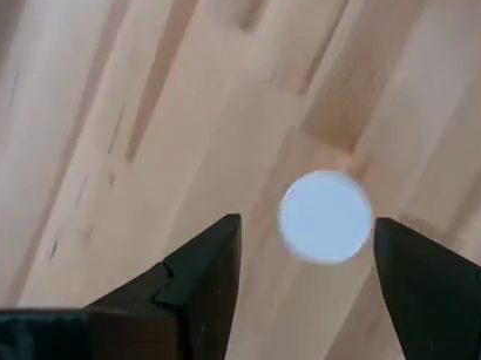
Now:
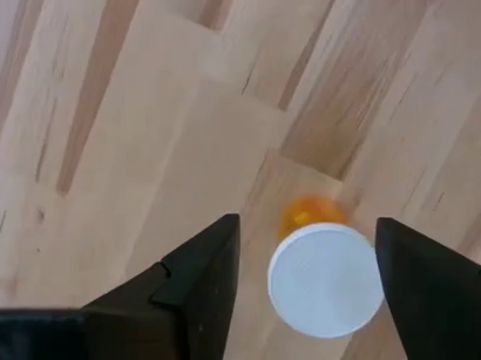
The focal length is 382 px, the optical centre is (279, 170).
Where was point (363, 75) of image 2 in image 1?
[368, 67]
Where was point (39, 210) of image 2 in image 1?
[111, 174]
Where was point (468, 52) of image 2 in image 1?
[458, 47]
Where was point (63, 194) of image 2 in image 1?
[129, 163]
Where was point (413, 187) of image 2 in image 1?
[412, 161]
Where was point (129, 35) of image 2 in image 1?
[186, 39]
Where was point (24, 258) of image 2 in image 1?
[97, 212]
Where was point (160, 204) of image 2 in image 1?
[203, 171]
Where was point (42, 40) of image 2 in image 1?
[123, 43]
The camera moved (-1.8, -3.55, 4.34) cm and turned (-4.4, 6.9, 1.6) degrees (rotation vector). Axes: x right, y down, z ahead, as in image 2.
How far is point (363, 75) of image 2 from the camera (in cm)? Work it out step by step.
In image 1: (368, 67)
Lens distortion: small
Without the rotation = (368, 67) rotated by (4.4, -6.9, -1.6) degrees = (319, 35)
Shift in x = 319 - 363 = -44 px
Pixels from centre = 319 - 279 = 40 px
Depth = (focal length · move right - pixels from centre · move ahead) / shift = (382 · (-1.8) - 40 · 4.34) / (-44) = (-687.6 - 173.6) / (-44) = -861.2 / (-44) = 19.6 cm
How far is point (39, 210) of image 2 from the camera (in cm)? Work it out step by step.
In image 1: (111, 174)
Lens distortion: small
Without the rotation = (111, 174) rotated by (4.4, -6.9, -1.6) degrees = (52, 150)
Shift in y = 150 - 210 = -60 px
Pixels from centre = 150 - 170 = -20 px
Depth = (focal length · move down - pixels from centre · move ahead) / shift = (382 · (-3.55) - (-20) · 4.34) / (-60) = (-1356.1 - (-86.8)) / (-60) = -1269.3 / (-60) = 21.2 cm
